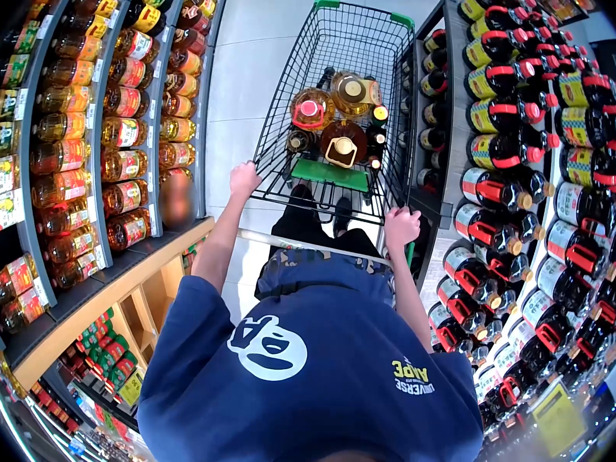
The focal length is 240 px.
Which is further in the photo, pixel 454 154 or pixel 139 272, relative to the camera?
pixel 139 272

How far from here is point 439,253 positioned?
657mm

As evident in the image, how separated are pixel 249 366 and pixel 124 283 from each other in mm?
912

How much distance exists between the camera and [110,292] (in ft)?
2.257

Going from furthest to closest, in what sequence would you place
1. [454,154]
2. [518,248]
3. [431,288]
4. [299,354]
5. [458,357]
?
[431,288]
[454,154]
[518,248]
[458,357]
[299,354]

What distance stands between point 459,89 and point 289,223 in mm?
723

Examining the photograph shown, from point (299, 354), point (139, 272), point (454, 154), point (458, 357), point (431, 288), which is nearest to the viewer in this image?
point (299, 354)

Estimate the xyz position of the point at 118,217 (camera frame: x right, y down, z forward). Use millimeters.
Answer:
(-965, -67, 923)

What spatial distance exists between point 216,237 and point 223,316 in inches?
6.99

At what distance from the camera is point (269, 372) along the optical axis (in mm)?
211

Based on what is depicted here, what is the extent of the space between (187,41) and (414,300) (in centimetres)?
167.8

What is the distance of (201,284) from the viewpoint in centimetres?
29.9

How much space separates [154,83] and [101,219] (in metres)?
0.719

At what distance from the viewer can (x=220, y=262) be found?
1.368ft

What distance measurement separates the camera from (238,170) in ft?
1.964

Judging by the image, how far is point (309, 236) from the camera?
823mm

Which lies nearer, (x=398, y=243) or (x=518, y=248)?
(x=518, y=248)

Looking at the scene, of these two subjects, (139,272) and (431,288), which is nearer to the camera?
(431,288)

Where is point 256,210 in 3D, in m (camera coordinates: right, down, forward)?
(-0.382, -0.151, 1.738)

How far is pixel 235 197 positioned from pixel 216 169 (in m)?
1.069

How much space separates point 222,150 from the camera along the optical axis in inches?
56.14

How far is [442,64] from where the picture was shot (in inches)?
25.47

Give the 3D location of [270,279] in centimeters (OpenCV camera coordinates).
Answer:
(-8.7, 11.1, 53.4)
